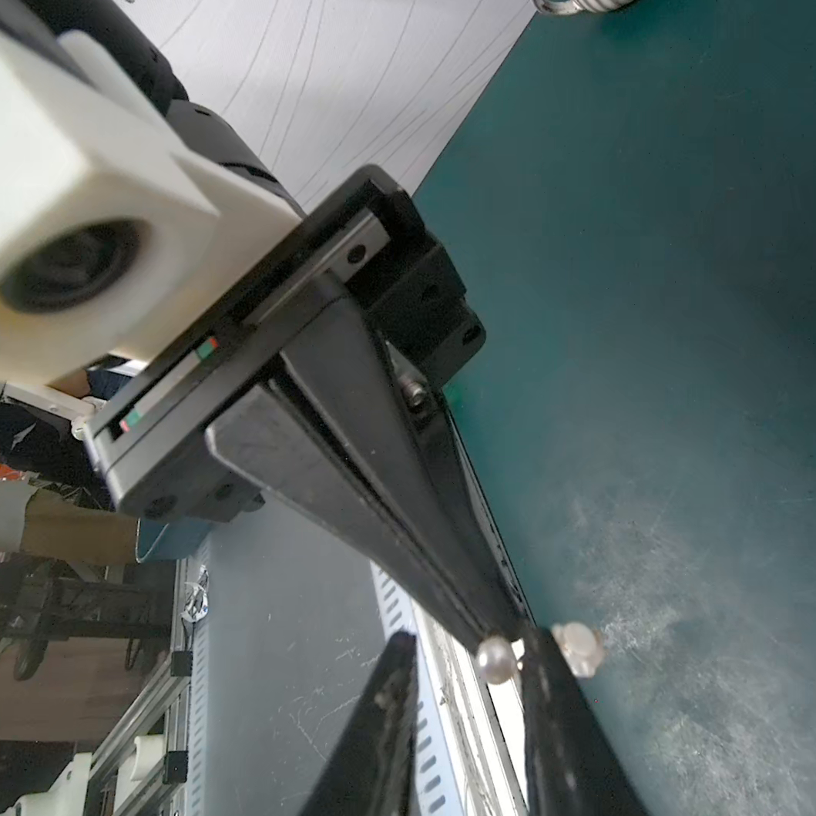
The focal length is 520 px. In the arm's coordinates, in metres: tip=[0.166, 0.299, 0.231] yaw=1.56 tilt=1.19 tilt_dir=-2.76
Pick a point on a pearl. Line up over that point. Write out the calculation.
Pearl: pixel (495, 657)
Where the gripper would land: (491, 669)
Offset right in the picture ≈ 0.001 m
Offset up in the picture ≈ 0.002 m
Picture right, in the arm's axes = (cos(yaw), sin(yaw)) = (cos(1.56), sin(1.56)) = (0.011, 1.000)
Picture up, in the arm's axes = (-sin(yaw), cos(yaw)) = (-1.000, 0.011)
Move = offset right × picture right + offset up × picture up = 0.001 × (0.011, 1.000) + 0.002 × (-1.000, 0.011) = (-0.002, 0.001) m
Target = tip + move = (0.166, 0.299) + (-0.002, 0.001) = (0.164, 0.300) m
Length of the move = √((-0.002)² + 0.001²) = 0.002 m
Lined up already (within 0.02 m)? 0.002 < 0.02, so yes
